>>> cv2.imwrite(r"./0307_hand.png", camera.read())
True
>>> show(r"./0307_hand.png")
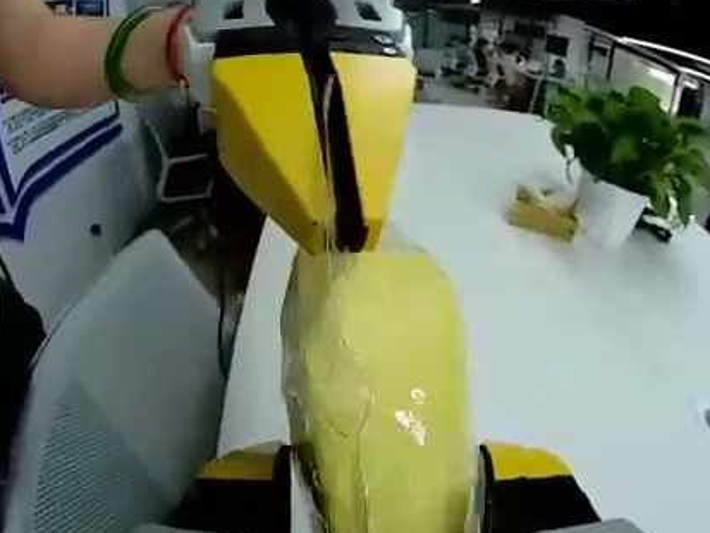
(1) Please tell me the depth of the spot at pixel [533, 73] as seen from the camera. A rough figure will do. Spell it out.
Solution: Four hundred thirty-nine centimetres
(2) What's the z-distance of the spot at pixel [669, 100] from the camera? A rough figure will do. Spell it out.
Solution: Three hundred sixty-two centimetres
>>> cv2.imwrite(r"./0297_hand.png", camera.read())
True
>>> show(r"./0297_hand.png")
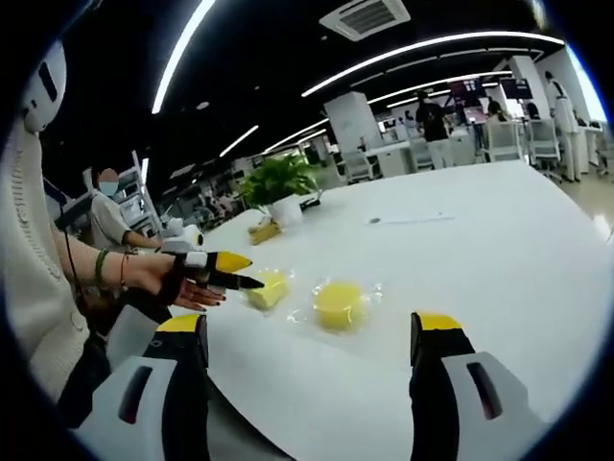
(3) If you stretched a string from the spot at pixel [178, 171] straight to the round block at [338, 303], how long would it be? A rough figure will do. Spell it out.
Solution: Five hundred ninety-seven centimetres
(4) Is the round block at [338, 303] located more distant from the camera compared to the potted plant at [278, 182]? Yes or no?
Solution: No
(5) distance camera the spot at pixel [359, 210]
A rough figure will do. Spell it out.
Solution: Seventy-seven centimetres
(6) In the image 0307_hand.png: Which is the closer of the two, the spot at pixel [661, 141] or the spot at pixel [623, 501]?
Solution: The spot at pixel [623, 501]
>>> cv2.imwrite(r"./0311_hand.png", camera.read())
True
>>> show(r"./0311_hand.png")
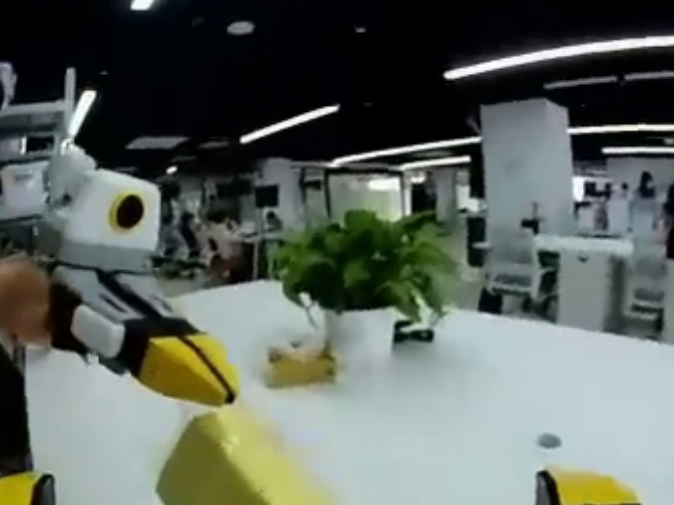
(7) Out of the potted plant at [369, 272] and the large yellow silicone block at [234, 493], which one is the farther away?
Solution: The potted plant
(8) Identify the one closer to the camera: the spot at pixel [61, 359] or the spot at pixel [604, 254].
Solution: The spot at pixel [61, 359]
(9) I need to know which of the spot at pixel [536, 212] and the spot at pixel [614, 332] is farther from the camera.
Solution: The spot at pixel [536, 212]
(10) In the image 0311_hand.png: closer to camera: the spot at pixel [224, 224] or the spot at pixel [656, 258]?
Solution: The spot at pixel [656, 258]
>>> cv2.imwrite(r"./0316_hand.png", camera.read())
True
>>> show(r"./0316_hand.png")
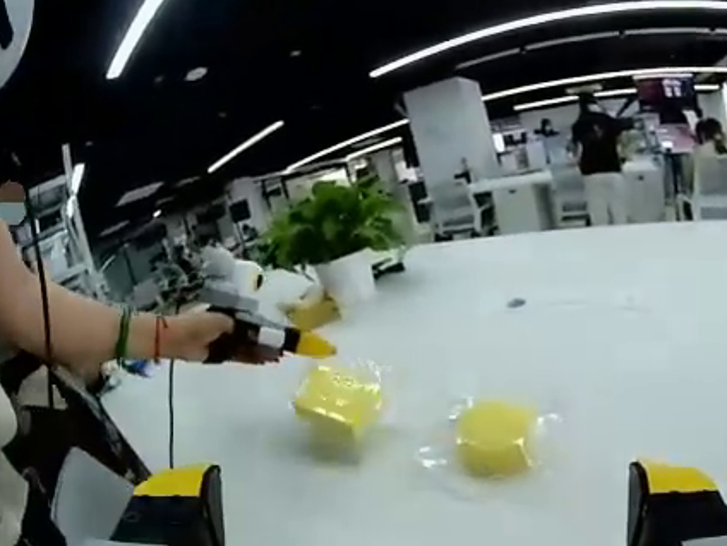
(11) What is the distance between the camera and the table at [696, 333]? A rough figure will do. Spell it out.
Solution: Thirty-four centimetres
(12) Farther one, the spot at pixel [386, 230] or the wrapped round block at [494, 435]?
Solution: The spot at pixel [386, 230]
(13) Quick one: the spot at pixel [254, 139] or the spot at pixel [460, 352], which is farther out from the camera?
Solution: The spot at pixel [254, 139]
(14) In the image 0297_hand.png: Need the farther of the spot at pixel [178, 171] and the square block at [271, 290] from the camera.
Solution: The spot at pixel [178, 171]
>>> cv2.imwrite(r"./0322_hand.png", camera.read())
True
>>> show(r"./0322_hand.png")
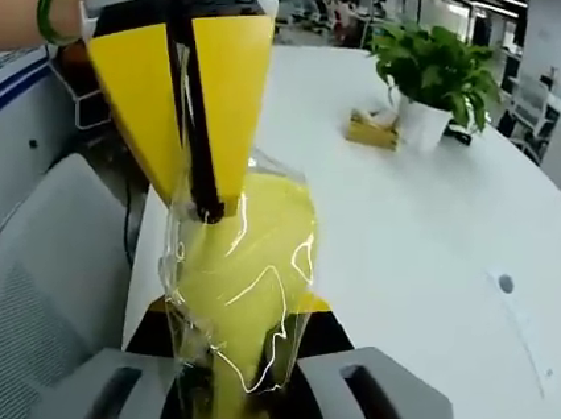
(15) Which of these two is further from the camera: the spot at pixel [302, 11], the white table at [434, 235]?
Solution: The spot at pixel [302, 11]
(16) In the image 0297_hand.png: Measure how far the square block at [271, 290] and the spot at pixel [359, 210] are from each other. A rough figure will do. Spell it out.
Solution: Forty-nine centimetres
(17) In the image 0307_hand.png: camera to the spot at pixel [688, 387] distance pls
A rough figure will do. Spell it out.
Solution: Thirty-two centimetres
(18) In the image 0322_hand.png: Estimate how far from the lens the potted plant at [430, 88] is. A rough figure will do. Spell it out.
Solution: Fifty-three centimetres
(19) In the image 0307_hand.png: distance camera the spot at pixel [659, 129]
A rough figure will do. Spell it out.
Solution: Forty-two centimetres
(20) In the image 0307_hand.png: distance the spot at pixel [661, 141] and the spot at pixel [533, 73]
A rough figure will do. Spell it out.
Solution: Five hundred twenty-three centimetres
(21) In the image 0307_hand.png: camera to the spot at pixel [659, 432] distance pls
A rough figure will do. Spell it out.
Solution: Twenty-eight centimetres
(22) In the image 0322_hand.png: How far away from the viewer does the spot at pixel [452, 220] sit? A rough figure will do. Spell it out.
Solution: Forty-eight centimetres
